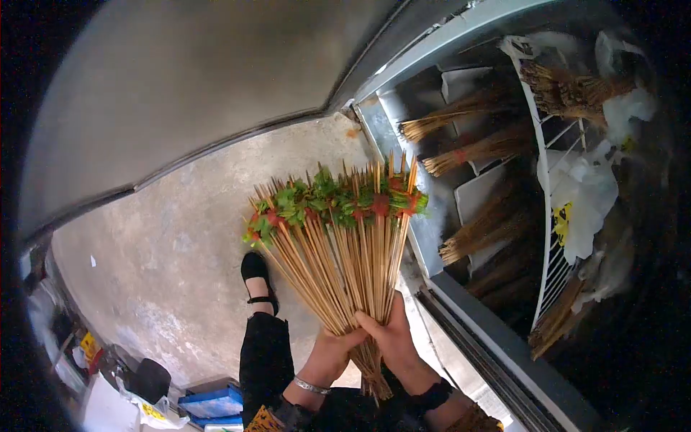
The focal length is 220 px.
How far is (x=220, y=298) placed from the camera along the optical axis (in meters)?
0.662

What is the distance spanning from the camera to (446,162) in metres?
0.448

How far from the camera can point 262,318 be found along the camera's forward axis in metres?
0.554

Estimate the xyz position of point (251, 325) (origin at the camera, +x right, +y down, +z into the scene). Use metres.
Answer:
(-0.289, 0.270, 0.523)

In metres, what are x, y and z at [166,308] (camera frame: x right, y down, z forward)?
(-0.764, 0.322, 0.599)

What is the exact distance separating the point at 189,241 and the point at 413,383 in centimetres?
76.7

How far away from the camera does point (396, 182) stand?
0.933 feet

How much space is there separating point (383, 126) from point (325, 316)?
0.385 m

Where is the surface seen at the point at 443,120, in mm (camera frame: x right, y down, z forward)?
(193, -237, 420)

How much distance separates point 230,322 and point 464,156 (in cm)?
93.4

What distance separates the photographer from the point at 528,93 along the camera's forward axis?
12.7 centimetres

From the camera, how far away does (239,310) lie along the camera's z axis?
0.687 metres

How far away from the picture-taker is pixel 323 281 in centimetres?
31.0

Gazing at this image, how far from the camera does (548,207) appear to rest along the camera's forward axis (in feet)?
0.580

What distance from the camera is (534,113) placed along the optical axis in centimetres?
13.4

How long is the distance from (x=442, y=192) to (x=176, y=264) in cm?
91.2
